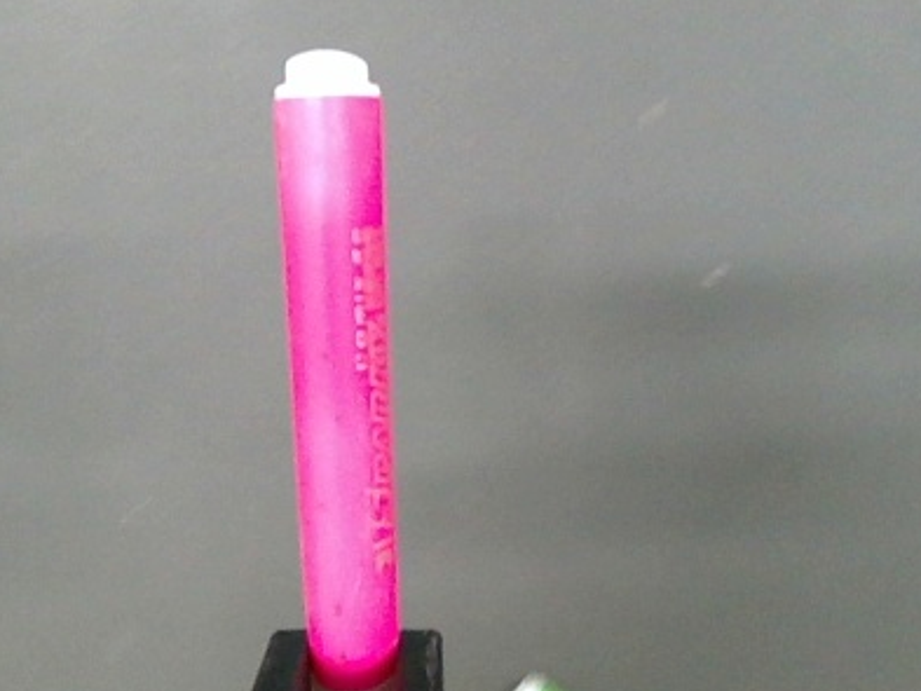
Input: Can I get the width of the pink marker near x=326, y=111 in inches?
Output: 0.6 inches
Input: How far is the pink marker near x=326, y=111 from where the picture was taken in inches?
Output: 5.2 inches
